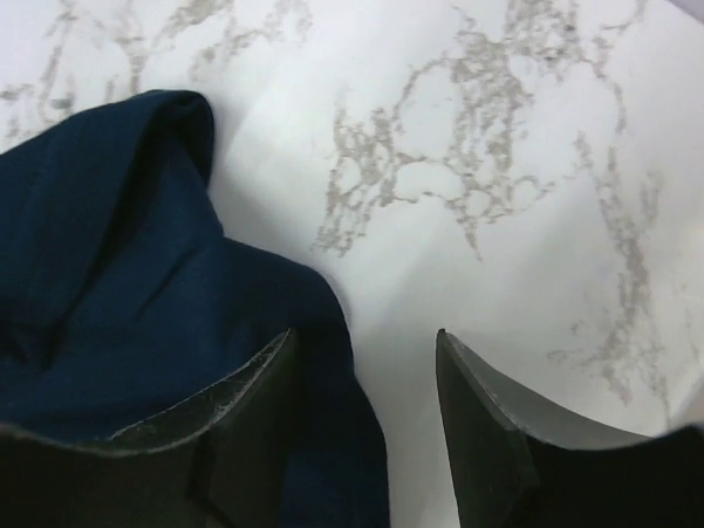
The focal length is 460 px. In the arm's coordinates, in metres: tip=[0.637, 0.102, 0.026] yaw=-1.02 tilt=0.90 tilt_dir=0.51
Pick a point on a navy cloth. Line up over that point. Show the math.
Navy cloth: pixel (134, 307)
Where the gripper would land: (366, 343)
Error right in the picture: about -0.075 m
Error up in the picture: about 0.013 m
Picture right, in the arm's axes = (cos(yaw), sin(yaw)) = (cos(-1.02), sin(-1.02)) = (0.523, -0.852)
Picture up, in the arm's axes = (-sin(yaw), cos(yaw)) = (0.852, 0.523)
Move = error right * picture right + error up * picture up = -0.075 * (0.523, -0.852) + 0.013 * (0.852, 0.523) = (-0.028, 0.071) m
Goal = tip + move = (0.637, 0.102) + (-0.028, 0.071) = (0.609, 0.173) m
Length of the move = sqrt((-0.028)^2 + 0.071^2) = 0.076 m
Lined up before the move (within 0.02 m)? 0.076 >= 0.02, so no
